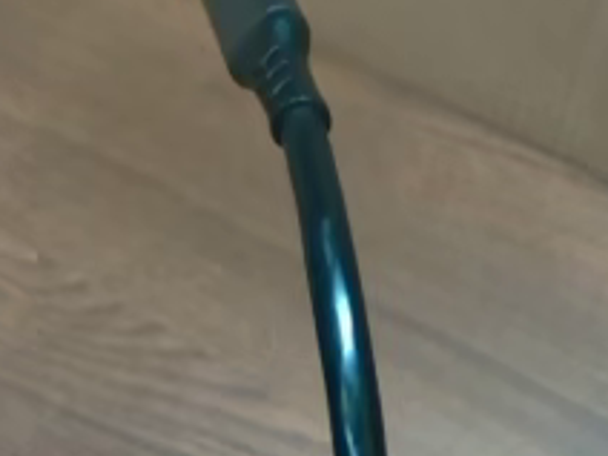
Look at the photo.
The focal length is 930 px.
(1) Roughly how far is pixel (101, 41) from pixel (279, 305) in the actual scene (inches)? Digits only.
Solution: 11.1
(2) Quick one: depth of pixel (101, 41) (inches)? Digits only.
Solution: 29.5
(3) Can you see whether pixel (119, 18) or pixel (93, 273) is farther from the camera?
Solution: pixel (119, 18)
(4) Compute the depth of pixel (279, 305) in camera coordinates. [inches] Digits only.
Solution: 23.9
